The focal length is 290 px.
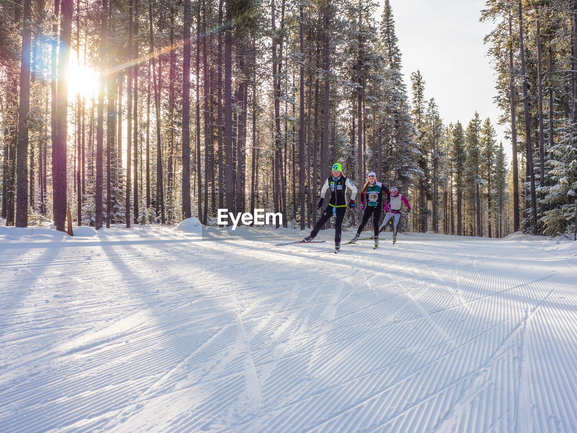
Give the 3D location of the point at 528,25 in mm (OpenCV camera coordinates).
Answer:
(16515, -13103, 20203)

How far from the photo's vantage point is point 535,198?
20.0 metres

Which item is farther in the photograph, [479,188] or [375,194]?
[479,188]

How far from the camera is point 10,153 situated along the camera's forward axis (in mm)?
21297

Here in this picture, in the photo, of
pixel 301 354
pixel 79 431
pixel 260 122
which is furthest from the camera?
pixel 260 122

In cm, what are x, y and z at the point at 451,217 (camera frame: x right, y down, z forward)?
(2845, 20, 5112)

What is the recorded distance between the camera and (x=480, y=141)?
4709 cm

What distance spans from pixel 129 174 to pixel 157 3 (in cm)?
1080

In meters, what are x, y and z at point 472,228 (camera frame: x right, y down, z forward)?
(33.10, 2.23, 52.91)

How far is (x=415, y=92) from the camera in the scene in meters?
37.7

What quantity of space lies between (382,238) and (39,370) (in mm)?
15760

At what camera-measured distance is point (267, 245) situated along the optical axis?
10.4 m

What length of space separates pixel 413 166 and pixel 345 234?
630 inches

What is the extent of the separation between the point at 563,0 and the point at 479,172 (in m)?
34.9

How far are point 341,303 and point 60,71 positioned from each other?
14.0 m

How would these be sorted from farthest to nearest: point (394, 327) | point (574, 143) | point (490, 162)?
point (490, 162) > point (574, 143) > point (394, 327)

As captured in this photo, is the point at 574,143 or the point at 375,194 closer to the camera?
the point at 375,194

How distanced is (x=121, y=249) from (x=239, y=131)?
63.0ft

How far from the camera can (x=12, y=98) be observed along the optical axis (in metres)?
17.9

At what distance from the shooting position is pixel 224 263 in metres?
6.43

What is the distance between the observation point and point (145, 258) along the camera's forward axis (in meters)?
6.65

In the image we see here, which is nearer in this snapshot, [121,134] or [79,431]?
[79,431]

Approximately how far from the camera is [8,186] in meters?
23.3
